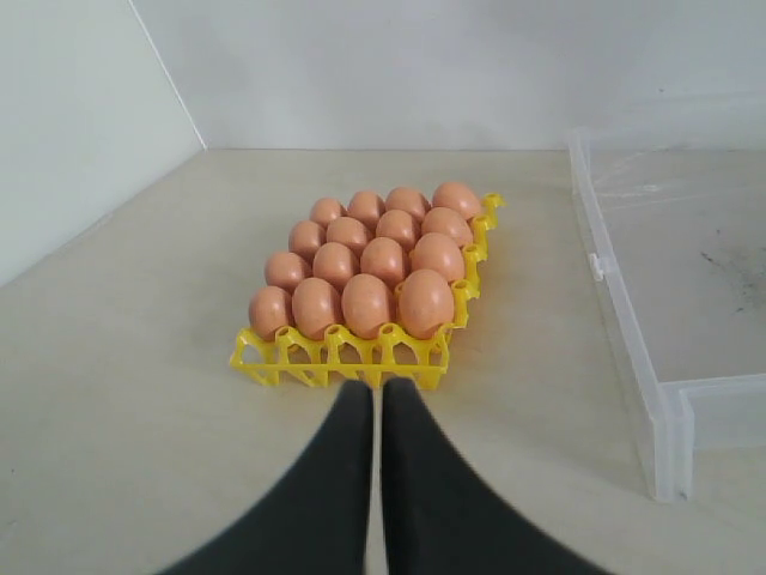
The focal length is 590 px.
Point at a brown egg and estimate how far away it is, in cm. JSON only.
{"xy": [426, 302], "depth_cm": 45.0}
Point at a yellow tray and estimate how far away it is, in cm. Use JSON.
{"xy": [309, 359], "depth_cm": 49.6}
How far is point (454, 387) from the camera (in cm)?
45.0
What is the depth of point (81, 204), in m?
0.95
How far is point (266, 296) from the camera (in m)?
0.51
